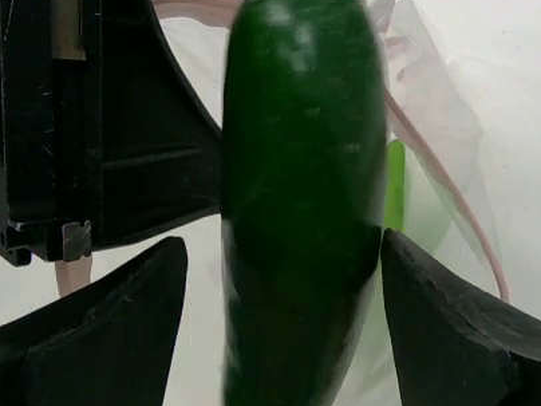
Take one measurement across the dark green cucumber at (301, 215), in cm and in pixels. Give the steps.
Real size ~ 4.1 cm
Edge pixels: (222, 215), (382, 215)
Size in pixels = 382 - 222 = 160 px
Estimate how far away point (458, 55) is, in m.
0.43
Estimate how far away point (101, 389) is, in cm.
8.4
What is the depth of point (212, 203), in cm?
18.5
